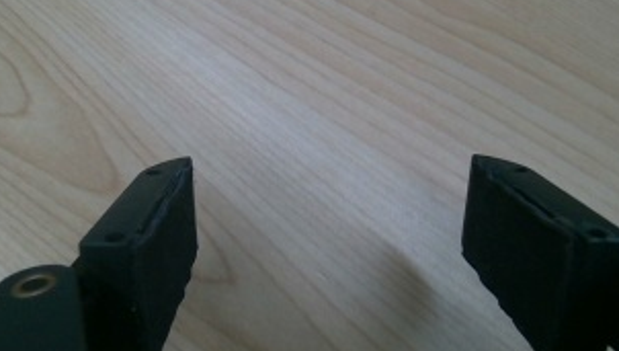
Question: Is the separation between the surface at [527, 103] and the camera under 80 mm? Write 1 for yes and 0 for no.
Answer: 0

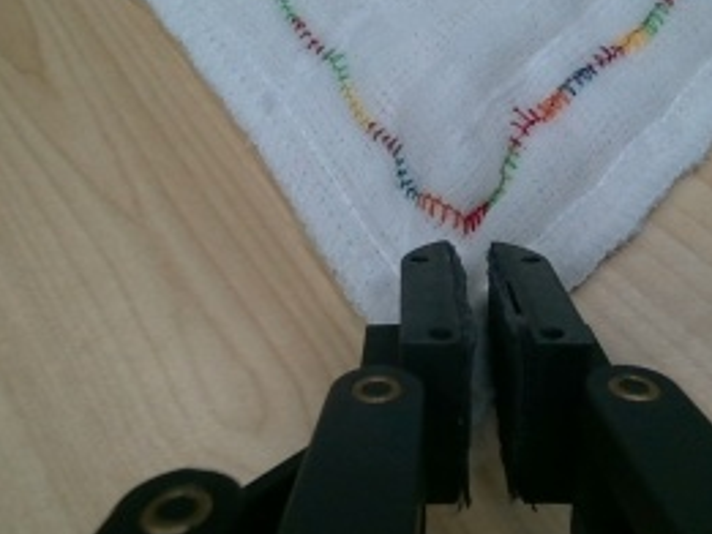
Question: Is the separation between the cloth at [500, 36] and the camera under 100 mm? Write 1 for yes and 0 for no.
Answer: 0

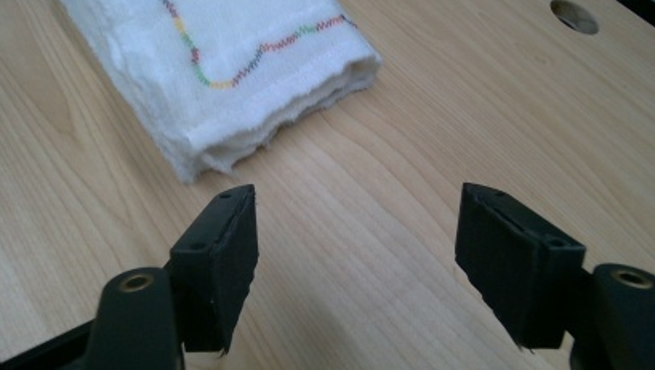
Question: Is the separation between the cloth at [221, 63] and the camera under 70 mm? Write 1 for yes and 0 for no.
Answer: 0

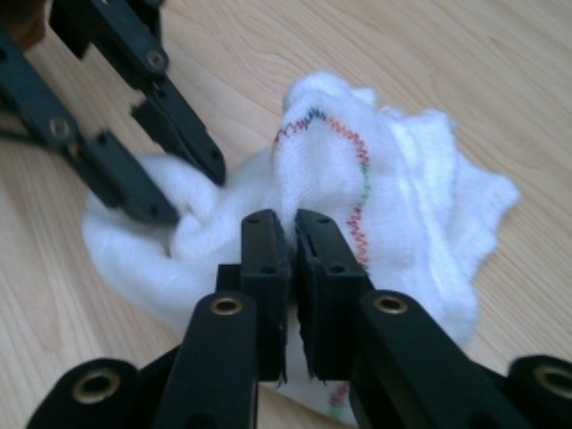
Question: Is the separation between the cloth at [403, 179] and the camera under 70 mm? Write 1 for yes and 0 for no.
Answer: 0

